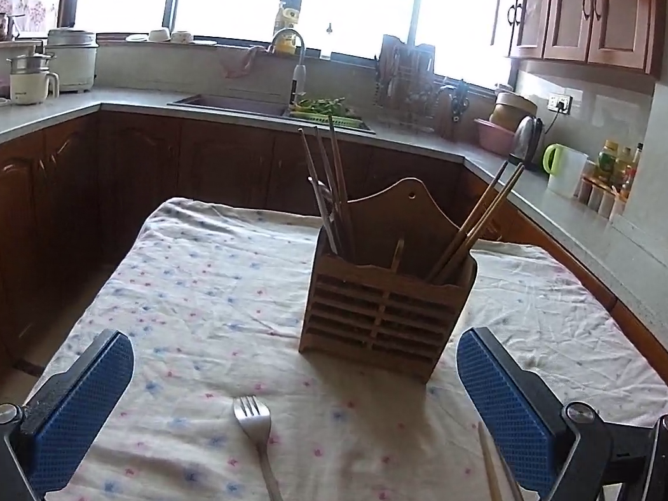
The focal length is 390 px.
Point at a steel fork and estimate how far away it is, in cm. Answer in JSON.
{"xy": [271, 475], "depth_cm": 24.7}
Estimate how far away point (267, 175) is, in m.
1.444
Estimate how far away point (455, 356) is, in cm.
40.2
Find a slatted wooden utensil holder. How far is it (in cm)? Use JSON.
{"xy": [385, 309], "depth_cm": 34.7}
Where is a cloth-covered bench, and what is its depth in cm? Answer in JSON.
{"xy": [197, 284], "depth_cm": 46.8}
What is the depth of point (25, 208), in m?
1.013
